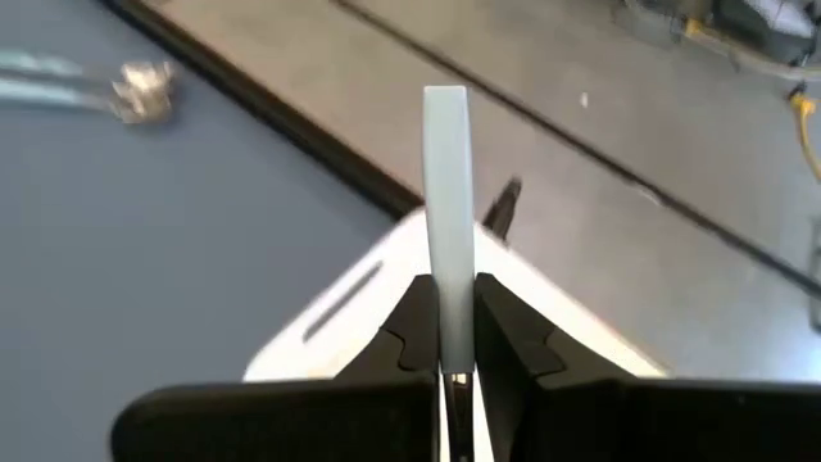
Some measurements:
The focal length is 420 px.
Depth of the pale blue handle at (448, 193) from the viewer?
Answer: It's about 11.5 cm away.
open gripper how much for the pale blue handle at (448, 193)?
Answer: Just about 1.2 cm.
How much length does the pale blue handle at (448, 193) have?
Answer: About 7.6 cm.
